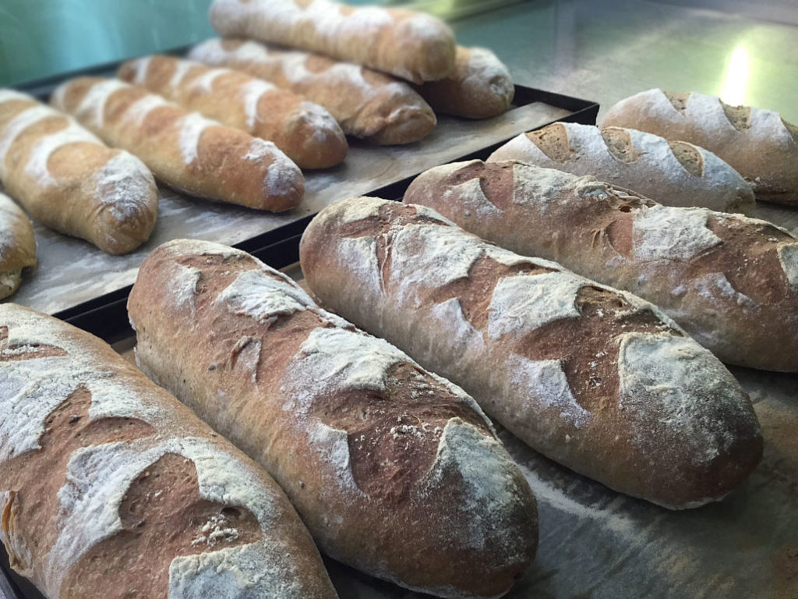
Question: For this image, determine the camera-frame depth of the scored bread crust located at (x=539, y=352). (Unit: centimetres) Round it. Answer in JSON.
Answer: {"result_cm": 54}

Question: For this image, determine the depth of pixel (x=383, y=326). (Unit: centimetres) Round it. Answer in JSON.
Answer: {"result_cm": 61}

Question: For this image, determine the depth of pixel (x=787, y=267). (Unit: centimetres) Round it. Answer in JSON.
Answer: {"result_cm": 58}

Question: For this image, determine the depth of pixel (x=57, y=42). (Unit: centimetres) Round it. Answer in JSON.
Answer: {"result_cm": 69}

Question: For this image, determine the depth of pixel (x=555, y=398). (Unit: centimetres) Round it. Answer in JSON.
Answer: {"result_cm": 52}

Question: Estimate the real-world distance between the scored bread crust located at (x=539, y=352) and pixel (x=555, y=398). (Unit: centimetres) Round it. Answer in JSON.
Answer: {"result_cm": 3}

